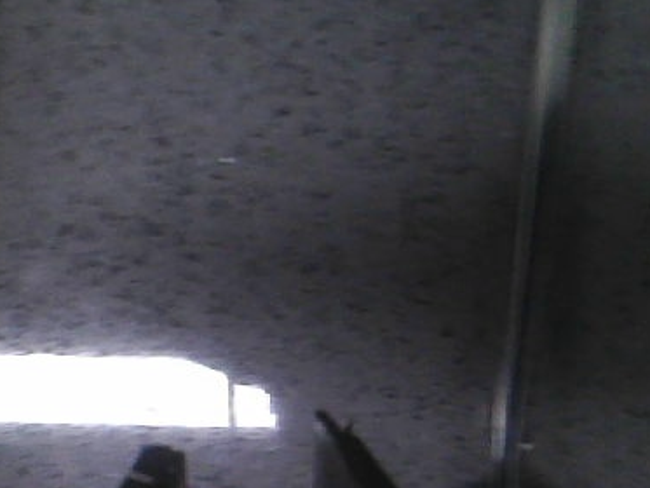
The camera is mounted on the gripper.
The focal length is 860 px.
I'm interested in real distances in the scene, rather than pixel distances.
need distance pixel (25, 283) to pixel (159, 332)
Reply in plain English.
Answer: A straight line from pixel (25, 283) to pixel (159, 332) would be 3.8 cm long.
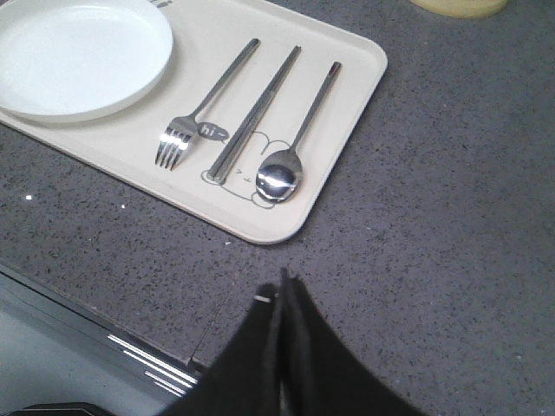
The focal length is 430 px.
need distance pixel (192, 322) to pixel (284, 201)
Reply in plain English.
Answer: A straight line from pixel (192, 322) to pixel (284, 201) would be 11.7 cm long.
